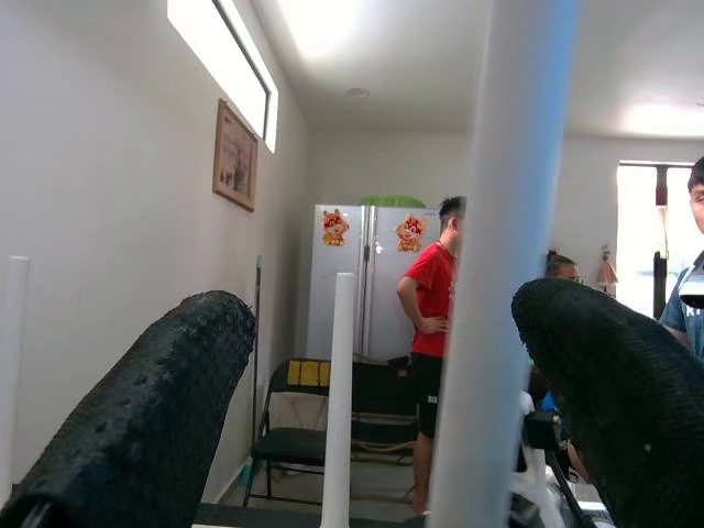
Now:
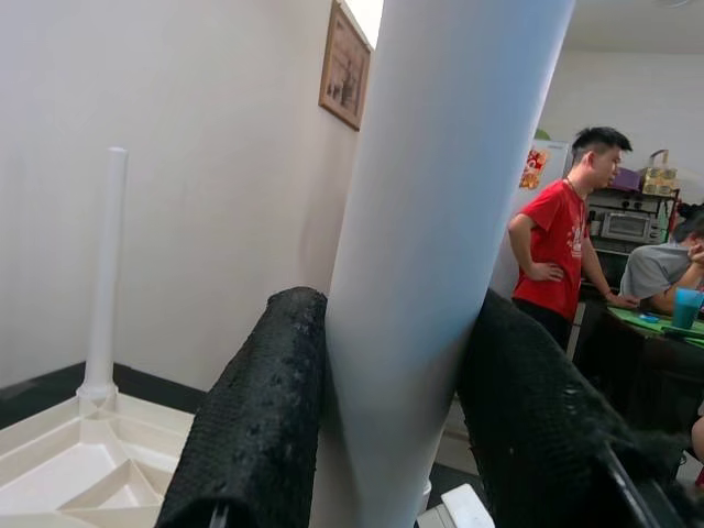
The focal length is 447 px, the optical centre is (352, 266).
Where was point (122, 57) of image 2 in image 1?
[20, 163]
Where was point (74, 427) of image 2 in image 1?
out of view
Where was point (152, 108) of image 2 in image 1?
[51, 208]
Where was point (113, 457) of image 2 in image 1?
out of view
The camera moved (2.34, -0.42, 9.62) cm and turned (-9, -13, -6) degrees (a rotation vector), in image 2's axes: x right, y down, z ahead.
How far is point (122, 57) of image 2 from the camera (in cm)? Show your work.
In image 1: (20, 163)
Lens distortion: small
Corrected for the turn = (20, 163) rotated by (9, 13, 6) degrees = (159, 77)
Shift in x = 159 - 122 = 37 px
Pixels from centre = 159 - 352 = -193 px
Depth = (focal length * move right - pixels from centre * move ahead) / shift = (447 * 2.34 - (-193) * 9.62) / 37 = (1045.98 - (-1856.66)) / 37 = 2902.64 / 37 = 78.4 cm
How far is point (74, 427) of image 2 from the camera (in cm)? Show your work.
In image 1: out of view, so can't triangulate
Depth: about 58.2 cm
